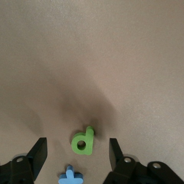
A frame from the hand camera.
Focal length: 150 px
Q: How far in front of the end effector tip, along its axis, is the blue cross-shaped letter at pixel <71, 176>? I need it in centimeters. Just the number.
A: 0.9
